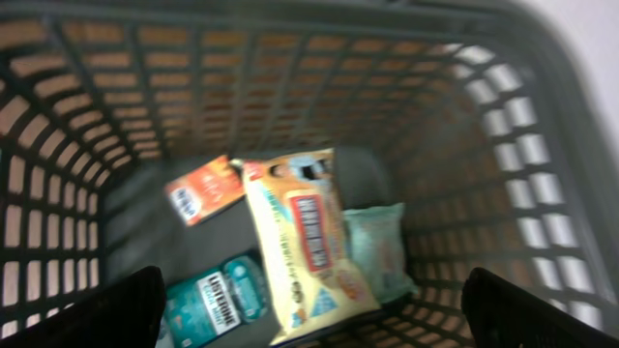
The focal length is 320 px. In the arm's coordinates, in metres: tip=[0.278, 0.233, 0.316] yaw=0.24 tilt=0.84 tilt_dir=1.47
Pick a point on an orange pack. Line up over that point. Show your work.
Orange pack: pixel (207, 189)
Going straight down, the gripper lands at: (224, 280)
Offset right in the image ≈ -0.027 m
Offset up in the image ≈ 0.096 m
Image right, in the arm's axes = (cos(yaw), sin(yaw)) = (cos(0.24), sin(0.24)) = (0.971, 0.238)
Image up, in the arm's axes = (-sin(yaw), cos(yaw)) = (-0.238, 0.971)
Move = offset right × image right + offset up × image up = -0.027 × (0.971, 0.238) + 0.096 × (-0.238, 0.971) = (-0.049, 0.087) m
Goal = tip + move = (0.278, 0.233) + (-0.049, 0.087) = (0.229, 0.320) m
Length of the move = √((-0.049)² + 0.087²) = 0.100 m
Lined up before the move (within 0.02 m)? 0.100 ≥ 0.02, so no
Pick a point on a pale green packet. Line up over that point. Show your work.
Pale green packet: pixel (377, 249)
Going straight down, the gripper lands at: (224, 280)
Offset right in the image ≈ 0.180 m
Offset up in the image ≈ 0.037 m
Image right, in the arm's axes = (cos(yaw), sin(yaw)) = (cos(0.24), sin(0.24)) = (0.971, 0.238)
Image up, in the arm's axes = (-sin(yaw), cos(yaw)) = (-0.238, 0.971)
Move = offset right × image right + offset up × image up = 0.180 × (0.971, 0.238) + 0.037 × (-0.238, 0.971) = (0.166, 0.079) m
Goal = tip + move = (0.278, 0.233) + (0.166, 0.079) = (0.444, 0.312) m
Length of the move = √(0.166² + 0.079²) = 0.184 m
Lined up before the move (within 0.02 m)? 0.184 ≥ 0.02, so no
